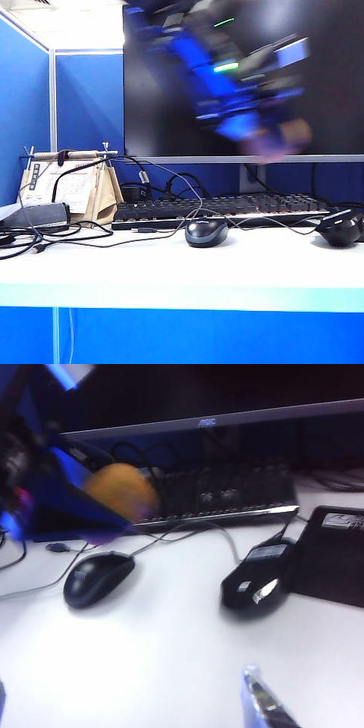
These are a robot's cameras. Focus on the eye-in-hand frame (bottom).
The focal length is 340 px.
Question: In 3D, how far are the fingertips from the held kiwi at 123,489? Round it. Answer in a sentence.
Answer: From the fingertips, the distance to the held kiwi at 123,489 comes to 0.20 m.

